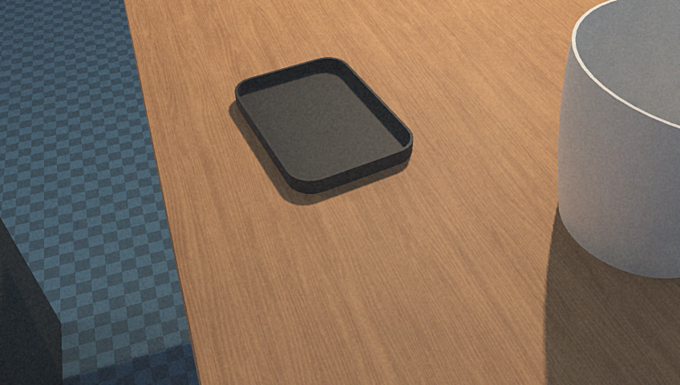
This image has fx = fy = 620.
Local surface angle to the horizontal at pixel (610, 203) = 79°
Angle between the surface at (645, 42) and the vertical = 7°
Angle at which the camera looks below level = 44°
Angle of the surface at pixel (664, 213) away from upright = 11°
